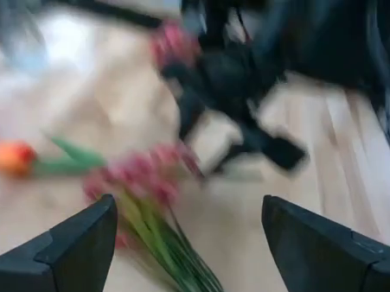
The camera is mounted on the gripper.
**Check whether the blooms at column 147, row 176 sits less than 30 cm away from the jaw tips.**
yes

